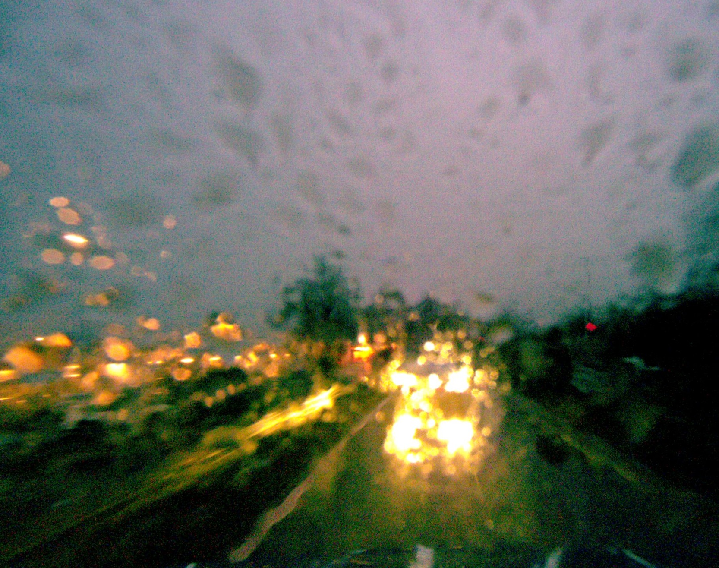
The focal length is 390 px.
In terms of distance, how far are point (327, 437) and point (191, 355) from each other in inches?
2086

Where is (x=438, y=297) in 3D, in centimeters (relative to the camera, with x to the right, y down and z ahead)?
(906, 147, 4349)

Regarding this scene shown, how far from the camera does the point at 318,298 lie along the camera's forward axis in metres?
19.3

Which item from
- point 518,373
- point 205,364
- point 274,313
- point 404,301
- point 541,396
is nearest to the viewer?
point 541,396

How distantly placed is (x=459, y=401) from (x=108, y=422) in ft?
56.2

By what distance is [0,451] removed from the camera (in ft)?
46.8

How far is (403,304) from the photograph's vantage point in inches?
1228

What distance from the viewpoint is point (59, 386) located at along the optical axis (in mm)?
39997

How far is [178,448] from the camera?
16064mm

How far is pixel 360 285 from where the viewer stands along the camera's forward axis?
20.2 m

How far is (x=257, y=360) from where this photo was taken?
69596mm

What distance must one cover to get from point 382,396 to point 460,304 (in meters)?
41.8

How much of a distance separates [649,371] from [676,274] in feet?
54.5

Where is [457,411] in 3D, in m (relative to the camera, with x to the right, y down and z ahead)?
(3.03, 3.86, 11.28)

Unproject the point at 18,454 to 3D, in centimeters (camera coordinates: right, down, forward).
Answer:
(-1045, 542, 1360)

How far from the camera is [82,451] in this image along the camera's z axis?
15539mm

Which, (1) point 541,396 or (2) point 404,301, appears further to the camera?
(2) point 404,301

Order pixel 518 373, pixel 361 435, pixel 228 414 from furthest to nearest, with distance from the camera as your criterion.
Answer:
1. pixel 228 414
2. pixel 518 373
3. pixel 361 435

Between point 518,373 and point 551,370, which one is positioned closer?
point 551,370

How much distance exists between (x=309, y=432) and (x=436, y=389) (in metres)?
3.91

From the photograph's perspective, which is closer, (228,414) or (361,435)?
(361,435)

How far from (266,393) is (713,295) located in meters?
27.0

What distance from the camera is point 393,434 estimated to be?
7.50m
